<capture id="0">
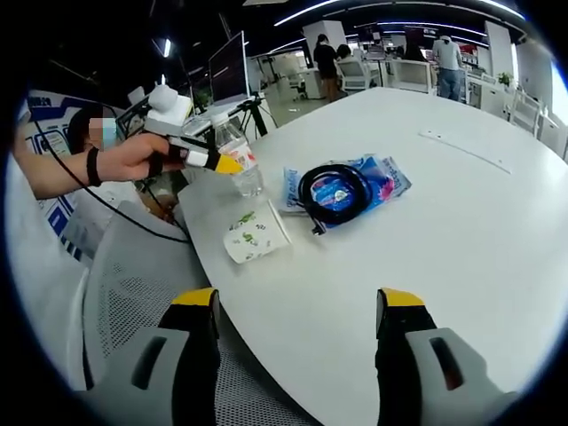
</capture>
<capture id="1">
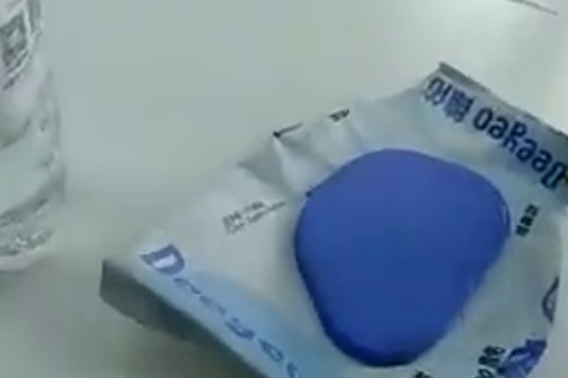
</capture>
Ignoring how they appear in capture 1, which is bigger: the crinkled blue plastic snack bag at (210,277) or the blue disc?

The crinkled blue plastic snack bag

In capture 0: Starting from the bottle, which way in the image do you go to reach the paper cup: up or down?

Down

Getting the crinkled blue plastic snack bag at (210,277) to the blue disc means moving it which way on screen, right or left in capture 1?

Right

